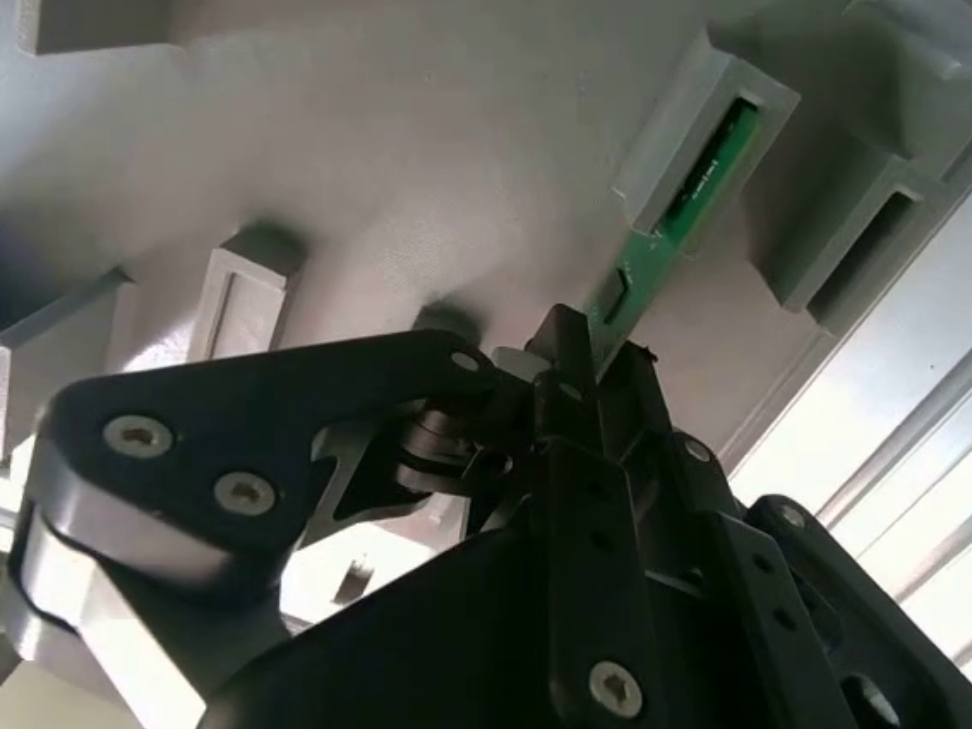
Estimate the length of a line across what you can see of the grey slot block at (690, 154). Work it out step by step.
Real size ≈ 3.5 cm
Edge pixels: (640, 231), (750, 65)
Apparent size = √((750 - 640)² + (231 - 65)²) = 199 px
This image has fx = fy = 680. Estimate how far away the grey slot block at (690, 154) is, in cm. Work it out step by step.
Depth = focal length · real size / apparent size = 680 · 3.5 / 199 = 12.0 cm
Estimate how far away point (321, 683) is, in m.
0.061
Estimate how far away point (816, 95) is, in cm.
14.1
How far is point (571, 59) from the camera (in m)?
0.140
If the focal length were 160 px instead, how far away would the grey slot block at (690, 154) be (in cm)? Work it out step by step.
Depth = focal length · real size / apparent size = 160 · 3.5 / 199 = 2.8 cm
